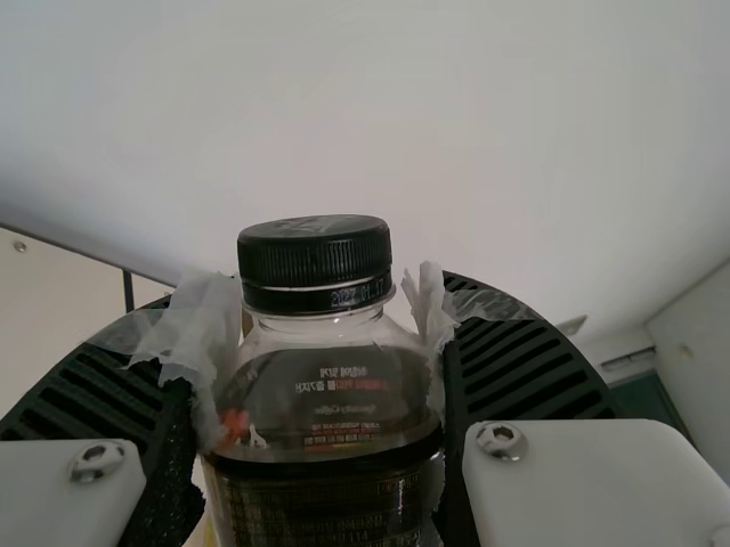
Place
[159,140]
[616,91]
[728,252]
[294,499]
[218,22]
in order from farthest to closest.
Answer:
[728,252]
[616,91]
[159,140]
[218,22]
[294,499]

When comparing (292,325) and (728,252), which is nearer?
(292,325)

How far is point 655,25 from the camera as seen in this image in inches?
21.90

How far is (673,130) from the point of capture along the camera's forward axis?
0.774 m

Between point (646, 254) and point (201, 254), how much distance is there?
4.106 ft

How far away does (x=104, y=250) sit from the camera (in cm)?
67.5

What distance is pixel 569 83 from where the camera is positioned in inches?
24.29

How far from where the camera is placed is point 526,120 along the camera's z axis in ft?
2.187

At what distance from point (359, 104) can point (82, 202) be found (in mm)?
397

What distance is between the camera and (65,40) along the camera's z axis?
409 millimetres

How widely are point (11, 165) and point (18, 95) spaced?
0.110 m

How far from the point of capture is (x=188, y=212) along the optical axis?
0.677m

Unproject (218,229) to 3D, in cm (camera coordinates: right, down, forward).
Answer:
(-24.4, -6.1, 73.9)

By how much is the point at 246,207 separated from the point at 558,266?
3.121ft

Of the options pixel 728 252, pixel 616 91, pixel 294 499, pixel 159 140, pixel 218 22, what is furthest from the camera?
pixel 728 252

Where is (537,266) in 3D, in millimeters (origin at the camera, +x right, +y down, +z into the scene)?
(493, -1, 1266)

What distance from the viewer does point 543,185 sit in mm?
858

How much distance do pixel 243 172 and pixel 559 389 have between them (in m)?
0.602

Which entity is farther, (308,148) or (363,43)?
(308,148)

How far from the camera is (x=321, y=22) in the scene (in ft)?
1.495

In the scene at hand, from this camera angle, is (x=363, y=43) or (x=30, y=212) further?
(x=30, y=212)

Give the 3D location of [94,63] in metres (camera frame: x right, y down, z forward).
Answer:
(-0.267, -0.200, 0.434)

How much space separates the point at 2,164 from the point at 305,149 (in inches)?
13.89
